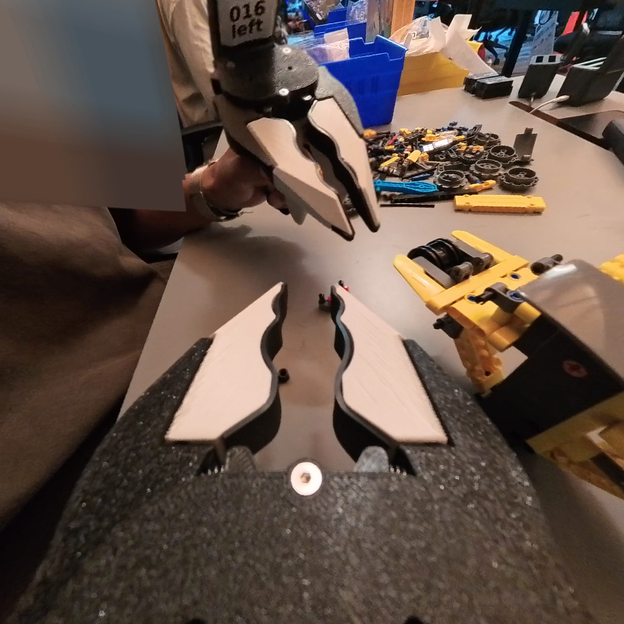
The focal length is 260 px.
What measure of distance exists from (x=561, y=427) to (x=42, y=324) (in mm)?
320

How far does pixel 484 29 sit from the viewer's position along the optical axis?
277.0 centimetres

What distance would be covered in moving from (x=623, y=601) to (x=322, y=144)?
0.945 ft

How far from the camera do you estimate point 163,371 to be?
217 mm

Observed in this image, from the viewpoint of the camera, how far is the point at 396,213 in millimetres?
321

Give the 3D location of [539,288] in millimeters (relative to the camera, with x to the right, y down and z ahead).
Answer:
(58, -6, 67)

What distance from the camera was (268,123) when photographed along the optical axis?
0.574ft

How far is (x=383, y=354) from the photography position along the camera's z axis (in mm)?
88

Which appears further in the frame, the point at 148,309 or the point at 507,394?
the point at 148,309

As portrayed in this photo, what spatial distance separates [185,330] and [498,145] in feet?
1.53

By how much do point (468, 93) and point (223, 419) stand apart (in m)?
0.80

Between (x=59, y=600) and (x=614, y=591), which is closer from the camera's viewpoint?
(x=59, y=600)

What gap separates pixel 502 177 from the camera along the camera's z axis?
32.9cm

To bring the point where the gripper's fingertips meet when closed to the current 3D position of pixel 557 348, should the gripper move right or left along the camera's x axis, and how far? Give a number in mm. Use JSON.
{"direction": "right", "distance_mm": 92}

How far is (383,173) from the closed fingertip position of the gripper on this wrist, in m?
0.31

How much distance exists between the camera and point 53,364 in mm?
191

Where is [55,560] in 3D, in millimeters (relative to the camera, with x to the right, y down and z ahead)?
(-44, 43, 45)

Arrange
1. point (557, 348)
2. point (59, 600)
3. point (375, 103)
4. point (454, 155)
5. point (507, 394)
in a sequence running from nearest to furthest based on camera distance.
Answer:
point (59, 600) < point (557, 348) < point (507, 394) < point (454, 155) < point (375, 103)

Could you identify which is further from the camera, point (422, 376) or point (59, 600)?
point (422, 376)

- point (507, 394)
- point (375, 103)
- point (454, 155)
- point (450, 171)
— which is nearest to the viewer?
point (507, 394)

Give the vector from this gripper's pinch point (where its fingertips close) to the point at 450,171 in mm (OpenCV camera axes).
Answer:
(180, -169, 189)

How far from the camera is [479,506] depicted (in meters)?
0.05

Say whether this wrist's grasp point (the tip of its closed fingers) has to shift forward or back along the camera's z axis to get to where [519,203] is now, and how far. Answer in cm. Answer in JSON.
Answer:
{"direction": "forward", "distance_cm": 14.0}

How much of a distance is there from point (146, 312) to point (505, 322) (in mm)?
302

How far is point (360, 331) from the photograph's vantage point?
0.10 metres

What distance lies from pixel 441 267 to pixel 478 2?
1.65 metres

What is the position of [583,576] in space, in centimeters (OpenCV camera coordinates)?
(12.6, 12.3, 12.2)
